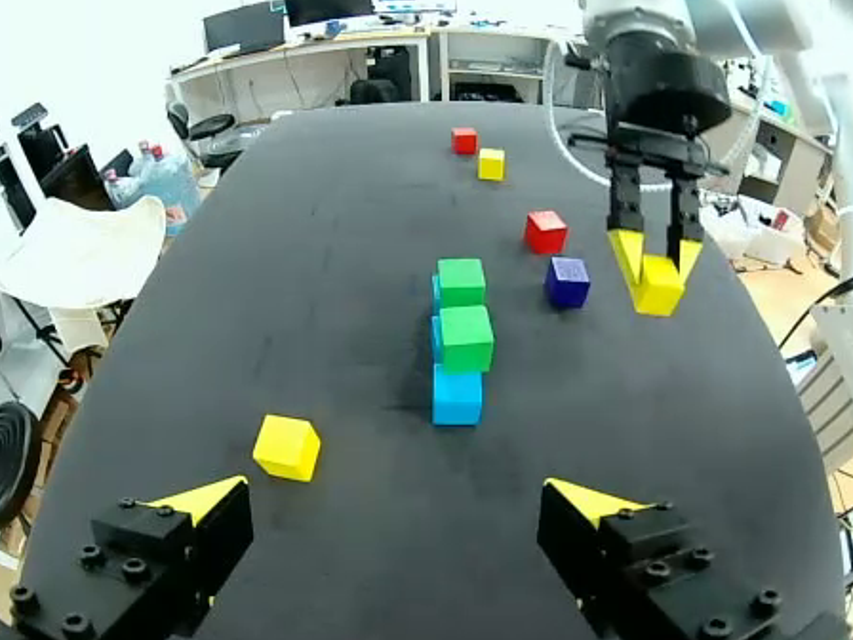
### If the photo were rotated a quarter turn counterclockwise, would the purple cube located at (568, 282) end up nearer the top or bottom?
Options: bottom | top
top

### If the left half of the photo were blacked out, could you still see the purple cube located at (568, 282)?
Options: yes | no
yes

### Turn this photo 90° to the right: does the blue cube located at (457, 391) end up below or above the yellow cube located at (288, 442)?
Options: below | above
below

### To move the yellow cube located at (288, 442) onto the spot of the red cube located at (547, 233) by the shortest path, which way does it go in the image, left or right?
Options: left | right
right

